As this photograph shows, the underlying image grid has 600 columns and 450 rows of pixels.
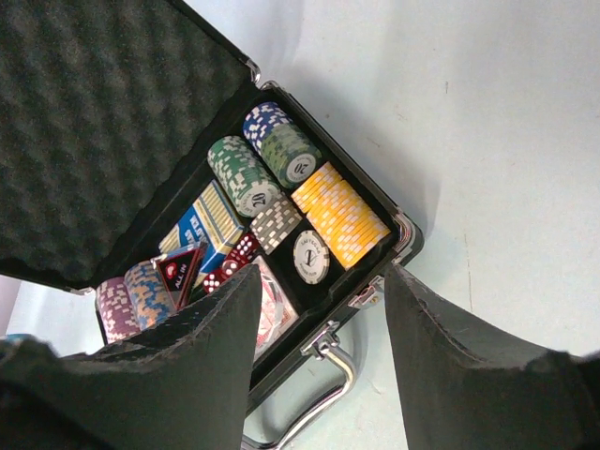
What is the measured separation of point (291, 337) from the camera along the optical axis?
27.1 cm

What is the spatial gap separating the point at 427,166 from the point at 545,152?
7.6cm

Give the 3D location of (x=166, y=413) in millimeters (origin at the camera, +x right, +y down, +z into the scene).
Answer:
(-21, 30, 64)

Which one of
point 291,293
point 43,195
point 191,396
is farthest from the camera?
point 43,195

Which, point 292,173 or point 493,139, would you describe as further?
point 292,173

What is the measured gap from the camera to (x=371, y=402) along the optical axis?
0.27 m

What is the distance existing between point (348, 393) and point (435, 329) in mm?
217

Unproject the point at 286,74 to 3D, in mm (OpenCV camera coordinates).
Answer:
(-13, -149, 401)

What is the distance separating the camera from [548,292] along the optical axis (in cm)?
22.2

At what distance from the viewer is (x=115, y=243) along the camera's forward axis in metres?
0.42

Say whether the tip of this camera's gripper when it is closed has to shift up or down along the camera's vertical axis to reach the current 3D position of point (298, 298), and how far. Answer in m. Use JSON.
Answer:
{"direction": "down", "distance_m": 0.036}

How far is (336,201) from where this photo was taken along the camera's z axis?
0.27 m

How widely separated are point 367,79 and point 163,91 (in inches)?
6.85

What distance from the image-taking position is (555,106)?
244 mm

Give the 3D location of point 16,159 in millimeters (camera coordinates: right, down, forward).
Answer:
(-233, -54, 343)

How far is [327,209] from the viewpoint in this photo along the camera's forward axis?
10.79 inches

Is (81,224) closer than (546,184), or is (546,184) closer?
(546,184)

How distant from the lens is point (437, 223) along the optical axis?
27.2cm

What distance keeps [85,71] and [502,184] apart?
318 mm

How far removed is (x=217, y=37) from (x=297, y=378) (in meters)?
0.28

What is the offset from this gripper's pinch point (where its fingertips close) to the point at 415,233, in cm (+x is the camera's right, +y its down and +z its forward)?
(6.5, -1.2, 10.1)

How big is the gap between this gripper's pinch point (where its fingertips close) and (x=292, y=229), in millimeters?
153

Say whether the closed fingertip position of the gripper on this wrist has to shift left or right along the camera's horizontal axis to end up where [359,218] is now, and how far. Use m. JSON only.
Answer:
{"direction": "right", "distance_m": 0.031}

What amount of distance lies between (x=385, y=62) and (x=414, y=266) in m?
0.17

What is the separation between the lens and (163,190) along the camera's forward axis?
39.8 centimetres

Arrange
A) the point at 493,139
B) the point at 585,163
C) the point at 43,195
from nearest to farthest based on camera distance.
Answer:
the point at 585,163 → the point at 493,139 → the point at 43,195
